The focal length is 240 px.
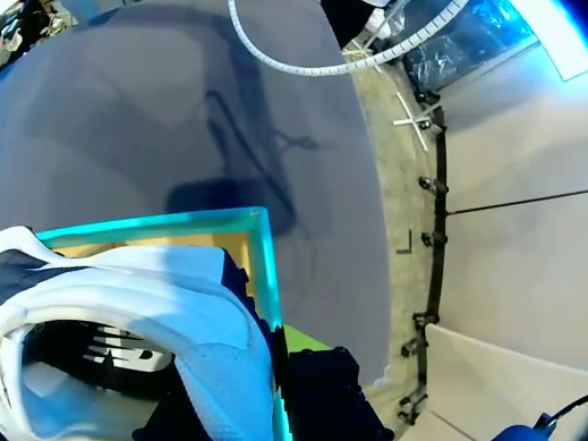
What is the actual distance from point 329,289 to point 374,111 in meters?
1.394

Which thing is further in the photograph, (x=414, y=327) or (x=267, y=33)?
(x=414, y=327)

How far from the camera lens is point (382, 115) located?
1.411 metres

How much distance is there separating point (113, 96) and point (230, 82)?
0.225 meters

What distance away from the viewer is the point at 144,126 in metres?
0.320

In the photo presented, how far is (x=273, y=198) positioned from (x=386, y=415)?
1.846 meters

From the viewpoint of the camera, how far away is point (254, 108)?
1.220ft

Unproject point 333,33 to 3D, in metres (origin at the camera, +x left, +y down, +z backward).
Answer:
(-0.113, -0.457, -0.451)

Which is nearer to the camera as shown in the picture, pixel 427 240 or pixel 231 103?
pixel 231 103

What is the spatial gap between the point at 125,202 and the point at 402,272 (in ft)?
4.663

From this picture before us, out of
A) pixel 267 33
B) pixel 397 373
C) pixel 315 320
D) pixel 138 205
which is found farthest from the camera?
pixel 397 373

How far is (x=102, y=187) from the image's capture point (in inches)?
11.48

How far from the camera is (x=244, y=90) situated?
371 millimetres

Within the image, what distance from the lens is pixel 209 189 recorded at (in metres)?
0.338

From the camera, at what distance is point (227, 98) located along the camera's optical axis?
0.362 m

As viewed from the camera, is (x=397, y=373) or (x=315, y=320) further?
(x=397, y=373)

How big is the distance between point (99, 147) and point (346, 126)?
442 mm

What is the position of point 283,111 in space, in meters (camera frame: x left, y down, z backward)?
(0.013, -0.188, -0.385)

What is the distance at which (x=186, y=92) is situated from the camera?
34.4 centimetres

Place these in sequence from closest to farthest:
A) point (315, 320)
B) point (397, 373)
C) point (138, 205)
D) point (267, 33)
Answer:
point (138, 205) < point (315, 320) < point (267, 33) < point (397, 373)

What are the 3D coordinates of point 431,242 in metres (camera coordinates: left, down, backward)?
(-0.892, 0.124, -1.366)

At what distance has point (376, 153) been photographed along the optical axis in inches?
53.34

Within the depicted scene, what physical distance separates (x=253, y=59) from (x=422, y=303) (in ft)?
5.182
